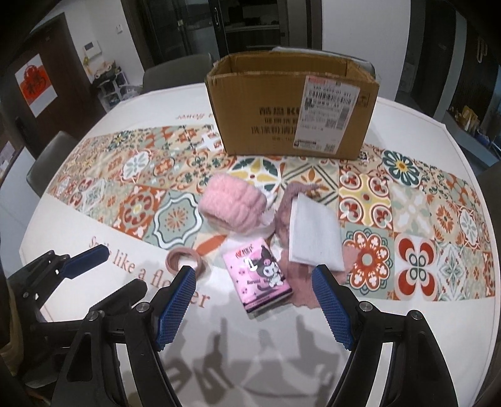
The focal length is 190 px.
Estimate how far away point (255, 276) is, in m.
0.189
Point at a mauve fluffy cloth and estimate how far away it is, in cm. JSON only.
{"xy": [298, 274], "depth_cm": 20.7}
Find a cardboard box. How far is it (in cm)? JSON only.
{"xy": [256, 91], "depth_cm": 21.1}
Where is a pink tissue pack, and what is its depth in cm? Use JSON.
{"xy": [258, 279], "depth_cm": 18.7}
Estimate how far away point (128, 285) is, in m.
0.113
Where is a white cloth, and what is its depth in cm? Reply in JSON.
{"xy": [313, 228], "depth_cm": 20.6}
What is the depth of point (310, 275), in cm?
20.1
